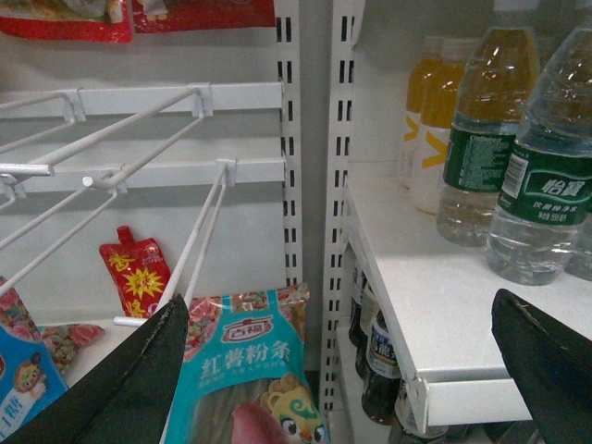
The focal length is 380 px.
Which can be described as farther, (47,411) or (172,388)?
(172,388)

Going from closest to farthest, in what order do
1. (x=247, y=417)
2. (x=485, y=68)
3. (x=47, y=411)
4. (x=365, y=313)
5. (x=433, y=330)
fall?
(x=47, y=411)
(x=433, y=330)
(x=485, y=68)
(x=247, y=417)
(x=365, y=313)

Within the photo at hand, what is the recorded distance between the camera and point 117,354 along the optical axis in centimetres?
7.6

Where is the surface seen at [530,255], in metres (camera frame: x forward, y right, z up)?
(0.304, 0.185, -0.020)

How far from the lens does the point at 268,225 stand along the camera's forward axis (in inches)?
22.56

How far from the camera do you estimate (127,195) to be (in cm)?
51.4

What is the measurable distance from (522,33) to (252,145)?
32.1cm

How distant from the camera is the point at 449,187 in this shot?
0.359 meters

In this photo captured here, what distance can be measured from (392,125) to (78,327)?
1.771 feet

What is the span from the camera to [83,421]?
0.061 meters

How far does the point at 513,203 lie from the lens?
29.4cm

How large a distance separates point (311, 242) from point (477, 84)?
1.180ft

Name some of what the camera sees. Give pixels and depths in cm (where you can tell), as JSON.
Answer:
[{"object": "red packet", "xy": [133, 267], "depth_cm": 56.3}, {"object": "water bottle", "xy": [547, 193]}, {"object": "teal packet", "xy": [251, 371], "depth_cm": 47.2}]

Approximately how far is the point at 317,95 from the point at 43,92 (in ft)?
1.071

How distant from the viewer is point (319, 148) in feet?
1.748

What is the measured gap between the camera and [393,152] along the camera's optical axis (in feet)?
1.715

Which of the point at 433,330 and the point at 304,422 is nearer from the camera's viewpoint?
the point at 433,330

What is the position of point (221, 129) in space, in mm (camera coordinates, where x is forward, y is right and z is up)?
(483, -109, 132)
